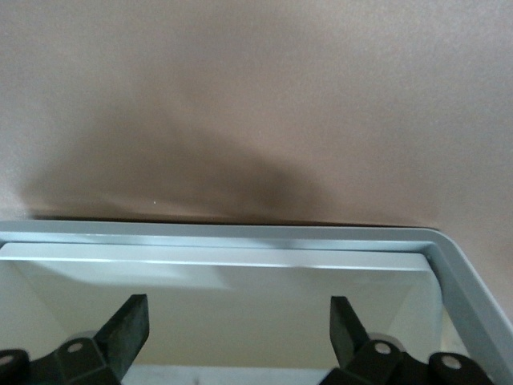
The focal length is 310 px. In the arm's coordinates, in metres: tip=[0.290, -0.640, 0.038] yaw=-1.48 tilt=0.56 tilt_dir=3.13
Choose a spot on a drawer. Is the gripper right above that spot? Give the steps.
Drawer: pixel (240, 261)
Going straight down, the gripper lands at: (243, 279)
Error right in the image ≈ -0.001 m
Error up in the image ≈ 0.017 m
Image right, in the arm's axes = (cos(yaw), sin(yaw)) = (cos(-1.48), sin(-1.48)) = (0.091, -0.996)
Image up, in the arm's axes = (-sin(yaw), cos(yaw)) = (0.996, 0.091)
Move = error right * image right + error up * image up = -0.001 * (0.091, -0.996) + 0.017 * (0.996, 0.091) = (0.017, 0.003) m
New position = tip + move = (0.290, -0.640) + (0.017, 0.003) = (0.307, -0.637) m
Length of the move = sqrt(0.017^2 + 0.003^2) = 0.017 m
Lined up (within 0.02 m)? 0.017 < 0.02, so yes
